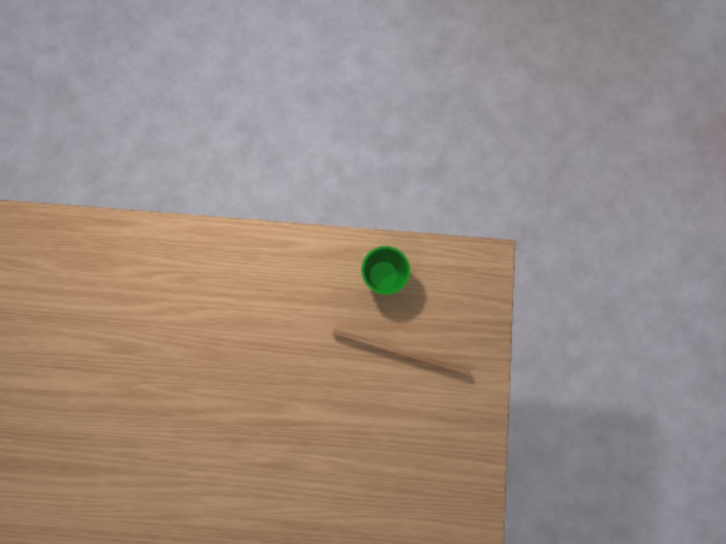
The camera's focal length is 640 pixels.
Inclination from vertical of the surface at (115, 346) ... 90°
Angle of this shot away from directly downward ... 9°
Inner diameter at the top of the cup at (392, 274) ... 7.1 centimetres
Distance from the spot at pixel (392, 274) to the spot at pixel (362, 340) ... 12.6 centimetres
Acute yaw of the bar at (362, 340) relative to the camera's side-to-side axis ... 17°
